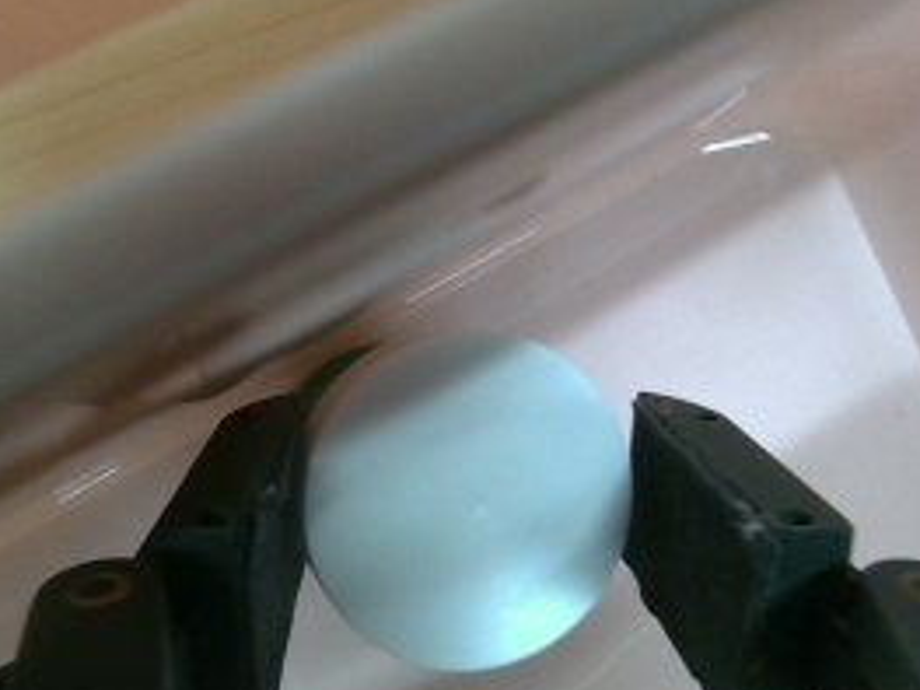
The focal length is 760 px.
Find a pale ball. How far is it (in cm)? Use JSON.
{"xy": [466, 502], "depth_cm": 7.2}
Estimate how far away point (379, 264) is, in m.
0.14
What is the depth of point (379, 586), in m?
0.07
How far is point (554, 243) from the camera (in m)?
0.14
